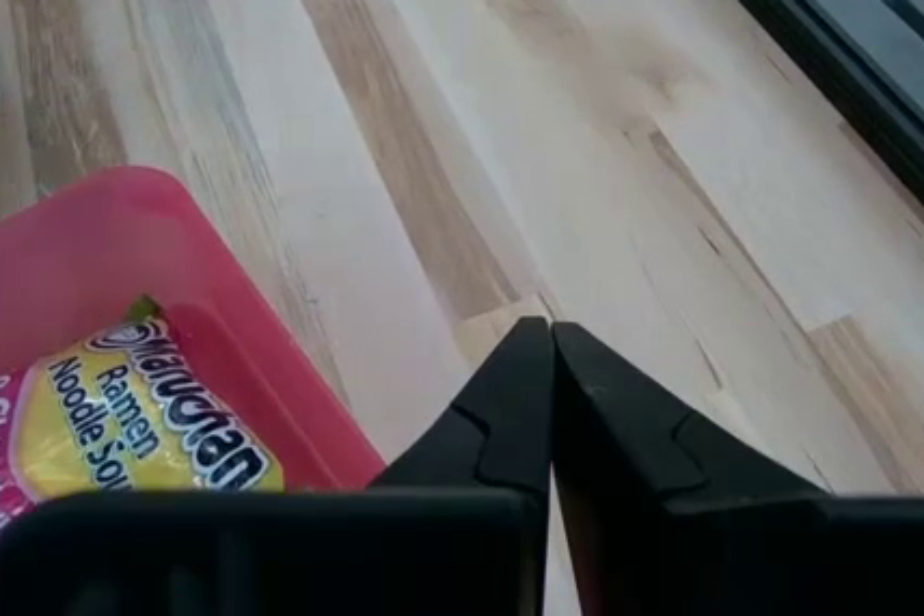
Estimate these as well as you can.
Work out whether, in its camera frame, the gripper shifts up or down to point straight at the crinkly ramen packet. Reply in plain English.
In the camera picture, the jaws need to travel toward the crinkly ramen packet by going down.

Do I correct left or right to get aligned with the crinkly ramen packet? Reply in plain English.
Relative to the gripper, the crinkly ramen packet is on the left.

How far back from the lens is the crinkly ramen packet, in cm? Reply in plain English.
The range from the camera to the crinkly ramen packet is 18.1 cm.

